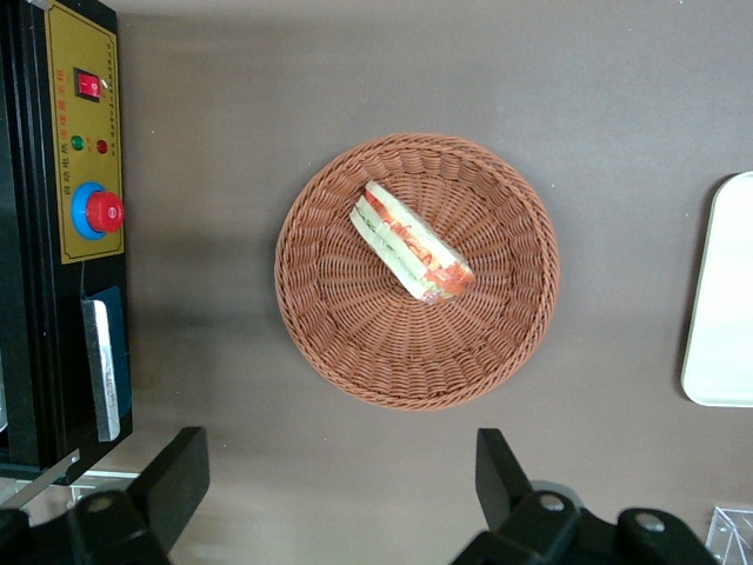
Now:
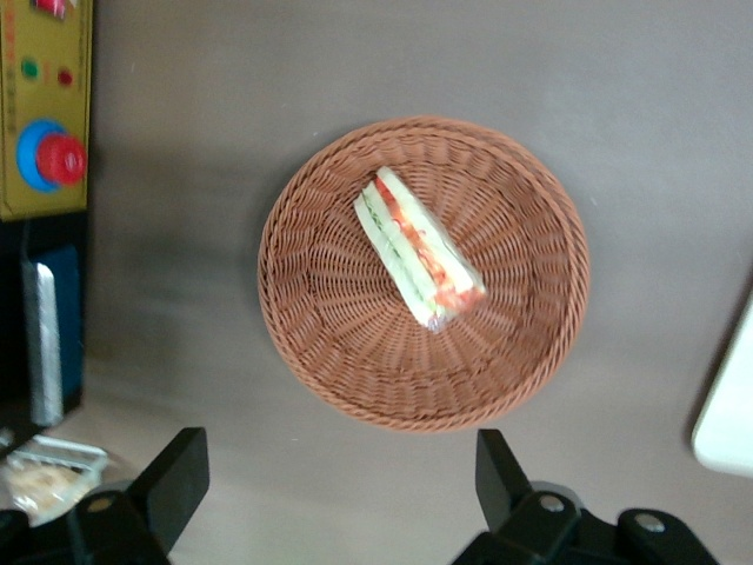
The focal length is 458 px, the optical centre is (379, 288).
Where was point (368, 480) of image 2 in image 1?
[397, 469]
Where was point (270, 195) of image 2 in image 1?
[277, 221]
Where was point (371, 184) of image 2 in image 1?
[361, 197]
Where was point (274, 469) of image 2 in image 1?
[310, 470]
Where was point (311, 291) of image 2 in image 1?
[323, 298]
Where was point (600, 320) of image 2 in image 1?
[578, 288]
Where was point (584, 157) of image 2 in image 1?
[537, 149]
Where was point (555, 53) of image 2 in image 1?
[497, 69]
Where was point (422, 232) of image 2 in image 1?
[409, 226]
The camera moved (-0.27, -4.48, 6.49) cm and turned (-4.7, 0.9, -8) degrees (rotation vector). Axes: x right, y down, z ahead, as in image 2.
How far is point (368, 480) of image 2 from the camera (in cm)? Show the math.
Same point in image 1: (397, 469)
Lens distortion: small
Without the rotation = (397, 469) rotated by (4.7, -0.9, 8) degrees = (367, 427)
Disparity in y = 427 - 480 = -53 px
Pixels from centre = 427 - 288 = 139 px
Depth = (focal length × move down - pixels from centre × move ahead) / disparity = (458 × (-4.48) - 139 × 6.49) / (-53) = (-2051.84 - 902.11) / (-53) = -2953.95 / (-53) = 55.7 cm
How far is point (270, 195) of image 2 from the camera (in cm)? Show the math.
Same point in image 1: (277, 221)
Lens distortion: small
Without the rotation = (277, 221) rotated by (4.7, -0.9, 8) degrees = (281, 167)
Disparity in y = 167 - 195 = -28 px
Pixels from centre = 167 - 288 = -121 px
Depth = (focal length × move down - pixels from centre × move ahead) / disparity = (458 × (-4.48) - (-121) × 6.49) / (-28) = (-2051.84 - (-785.29)) / (-28) = -1266.55 / (-28) = 45.2 cm
